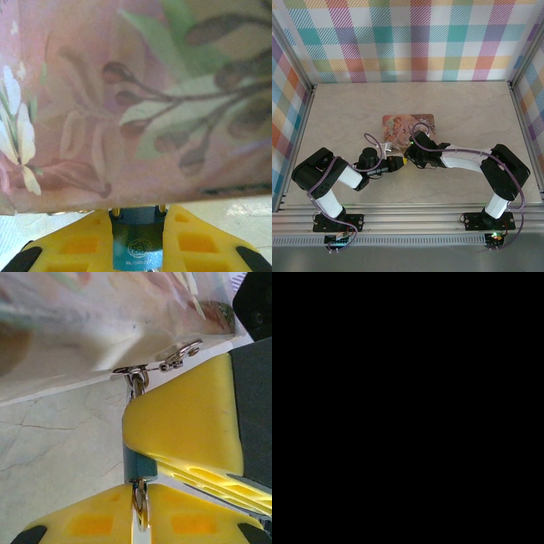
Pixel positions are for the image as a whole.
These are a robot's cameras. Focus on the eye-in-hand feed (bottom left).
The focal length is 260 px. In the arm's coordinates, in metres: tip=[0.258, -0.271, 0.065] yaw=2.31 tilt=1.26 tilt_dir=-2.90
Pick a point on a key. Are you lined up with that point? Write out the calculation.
Key: at (141, 503)
Going straight down, the gripper lands at: (141, 497)
Offset right in the picture ≈ -0.001 m
Offset up in the picture ≈ -0.003 m
Picture right, in the arm's axes = (cos(yaw), sin(yaw)) = (cos(2.31), sin(2.31)) = (-0.674, 0.739)
Picture up, in the arm's axes = (-sin(yaw), cos(yaw)) = (-0.739, -0.674)
Move = offset right · picture right + offset up · picture up = -0.001 · (-0.674, 0.739) + (-0.003) · (-0.739, -0.674) = (0.003, 0.001) m
Goal = tip + move = (0.258, -0.271) + (0.003, 0.001) = (0.261, -0.270) m
Length of the move = √(0.003² + 0.001²) = 0.003 m
Lined up (within 0.02 m)? 0.003 < 0.02, so yes
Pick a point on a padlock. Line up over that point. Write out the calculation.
Padlock: at (137, 465)
Going straight down, the gripper lands at: (141, 497)
Offset right in the picture ≈ -0.008 m
Offset up in the picture ≈ 0.009 m
Picture right, in the arm's axes = (cos(yaw), sin(yaw)) = (cos(2.31), sin(2.31)) = (-0.674, 0.739)
Picture up, in the arm's axes = (-sin(yaw), cos(yaw)) = (-0.739, -0.674)
Move = offset right · picture right + offset up · picture up = -0.008 · (-0.674, 0.739) + 0.009 · (-0.739, -0.674) = (-0.001, -0.012) m
Goal = tip + move = (0.258, -0.271) + (-0.001, -0.012) = (0.257, -0.283) m
Length of the move = √((-0.001)² + (-0.012)²) = 0.012 m
Lined up before the move (within 0.02 m)? 0.012 < 0.02, so yes
